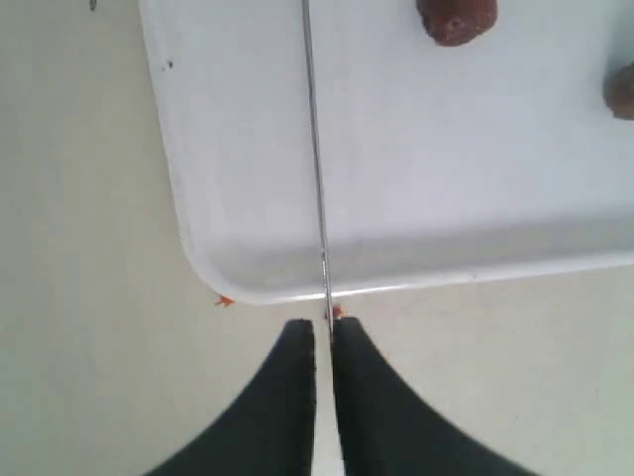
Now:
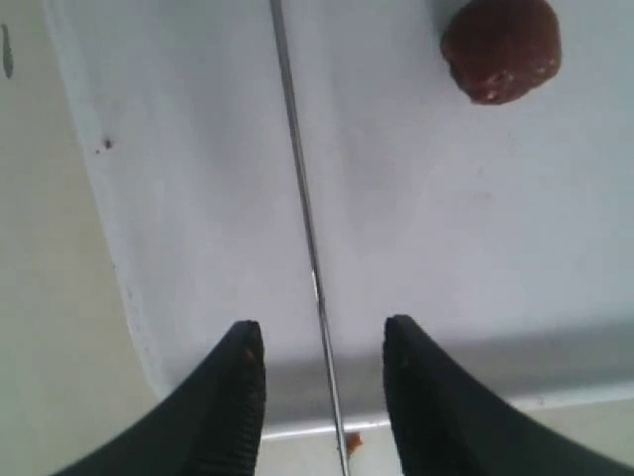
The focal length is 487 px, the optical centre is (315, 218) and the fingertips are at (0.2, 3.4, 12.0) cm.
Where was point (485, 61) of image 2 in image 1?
[445, 10]
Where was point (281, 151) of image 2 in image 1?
[298, 78]
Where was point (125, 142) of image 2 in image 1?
[183, 64]
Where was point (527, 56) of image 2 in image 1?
[472, 8]
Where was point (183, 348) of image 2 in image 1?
[217, 235]
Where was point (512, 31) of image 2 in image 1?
out of view
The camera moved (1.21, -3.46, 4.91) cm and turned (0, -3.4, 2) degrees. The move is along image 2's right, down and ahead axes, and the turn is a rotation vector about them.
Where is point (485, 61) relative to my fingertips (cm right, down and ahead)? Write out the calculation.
Match in image 1: (445, 10)
Lens distortion: small
With the camera's turn undone = (445, 10) rotated by (0, 3.4, -2) degrees = (469, 1)
Disparity in y = 1 - 61 = -60 px
Pixels from centre = 1 - 218 = -217 px
Depth = (focal length * move down - pixels from centre * move ahead) / disparity = (487 * (-3.46) - (-217) * 4.91) / (-60) = (-1685.02 - (-1065.47)) / (-60) = -619.55 / (-60) = 10.3 cm
Right of the camera = (x - centre x) * depth / focal length = (485 - 315) * 10.3 / 487 = 3.6 cm
Down from the camera = (y - centre y) * depth / focal length = (61 - 218) * 10.3 / 487 = -3.3 cm
Offset = (right, down, depth) - fingertips = (3.6, -3.3, 10.3) - (0.2, 3.4, 12.0) = (3.4, -6.7, -1.7) cm
Between the fingers? no
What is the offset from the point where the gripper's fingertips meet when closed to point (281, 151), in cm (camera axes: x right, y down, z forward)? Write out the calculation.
Match in image 1: (298, 78)
Lens distortion: small
With the camera's turn undone = (298, 78) rotated by (0, 3.4, -2) degrees = (322, 78)
Disparity in y = 78 - 151 = -73 px
Pixels from centre = 78 - 218 = -140 px
Depth = (focal length * move down - pixels from centre * move ahead) / disparity = (487 * (-3.46) - (-140) * 4.91) / (-73) = (-1685.02 - (-687.4)) / (-73) = -997.62 / (-73) = 13.7 cm
Right of the camera = (x - centre x) * depth / focal length = (281 - 315) * 13.7 / 487 = -1.0 cm
Down from the camera = (y - centre y) * depth / focal length = (151 - 218) * 13.7 / 487 = -1.9 cm
Offset = (right, down, depth) - fingertips = (-1.0, -1.9, 13.7) - (0.2, 3.4, 12.0) = (-1.2, -5.3, 1.7) cm
Between the fingers? no
